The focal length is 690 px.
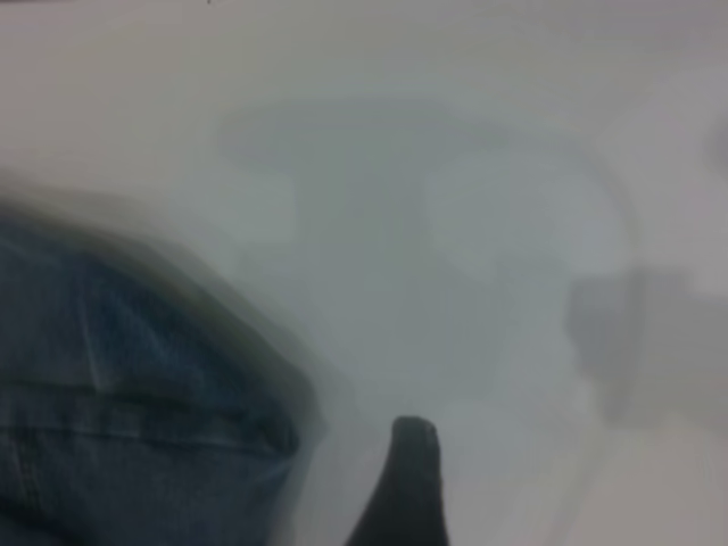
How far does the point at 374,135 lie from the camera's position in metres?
0.29

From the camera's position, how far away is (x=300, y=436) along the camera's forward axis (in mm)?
306

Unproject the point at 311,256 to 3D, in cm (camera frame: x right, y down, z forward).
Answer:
(-2.0, -1.0, 30.2)

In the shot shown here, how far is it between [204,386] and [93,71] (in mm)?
165

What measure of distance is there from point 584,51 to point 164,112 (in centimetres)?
18.8

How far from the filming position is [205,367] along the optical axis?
30.8cm

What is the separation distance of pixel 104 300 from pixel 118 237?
0.04 meters

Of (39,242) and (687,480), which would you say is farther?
(39,242)

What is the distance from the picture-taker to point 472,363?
274 millimetres

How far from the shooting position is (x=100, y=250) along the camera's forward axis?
0.34 metres

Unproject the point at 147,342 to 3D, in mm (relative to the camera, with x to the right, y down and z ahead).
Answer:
(-95, 28, 313)

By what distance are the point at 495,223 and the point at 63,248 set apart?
0.674ft

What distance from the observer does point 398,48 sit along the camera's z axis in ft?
0.94

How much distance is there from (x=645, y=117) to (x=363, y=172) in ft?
0.36

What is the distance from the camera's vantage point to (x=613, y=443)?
0.839 ft

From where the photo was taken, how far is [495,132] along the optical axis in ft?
0.90

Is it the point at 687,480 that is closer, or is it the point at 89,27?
the point at 687,480

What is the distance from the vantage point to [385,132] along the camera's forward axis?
0.29m

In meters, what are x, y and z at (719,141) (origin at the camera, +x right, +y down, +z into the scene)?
(0.125, -0.048, 0.243)

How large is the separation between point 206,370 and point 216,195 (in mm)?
80
